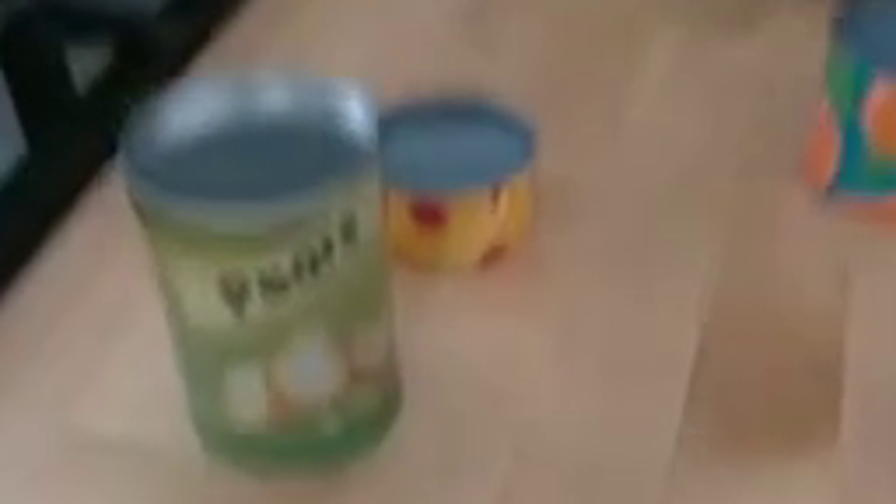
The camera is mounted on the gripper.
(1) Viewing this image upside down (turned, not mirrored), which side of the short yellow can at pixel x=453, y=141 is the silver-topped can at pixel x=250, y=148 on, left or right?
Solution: right
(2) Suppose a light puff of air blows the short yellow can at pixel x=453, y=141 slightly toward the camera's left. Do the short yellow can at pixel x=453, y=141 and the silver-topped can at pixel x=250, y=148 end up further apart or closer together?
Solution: closer together
